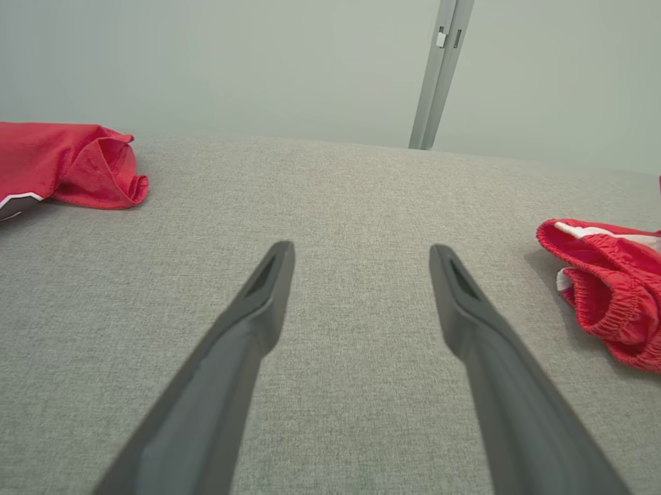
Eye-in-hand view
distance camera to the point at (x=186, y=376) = 65 millimeters
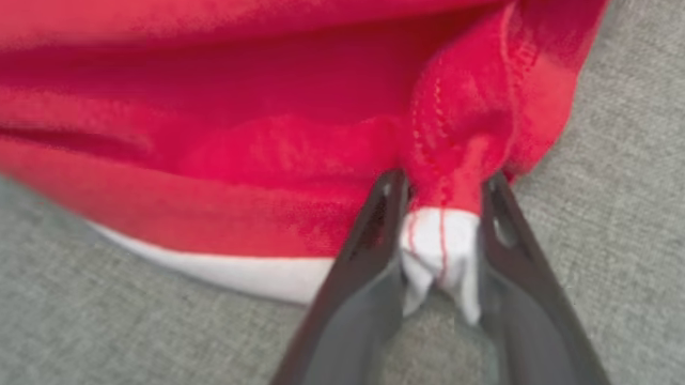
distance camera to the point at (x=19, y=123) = 90 millimeters
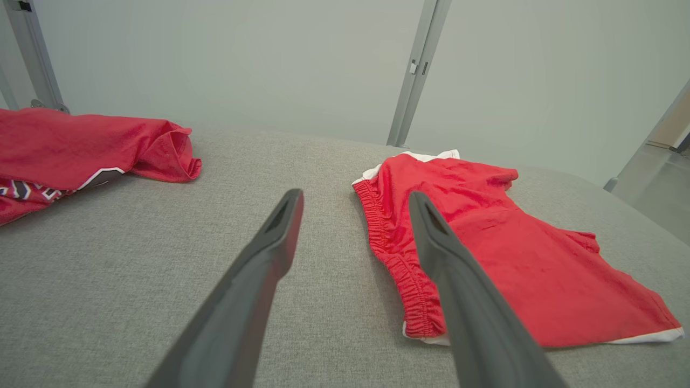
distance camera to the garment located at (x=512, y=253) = 283 millimeters
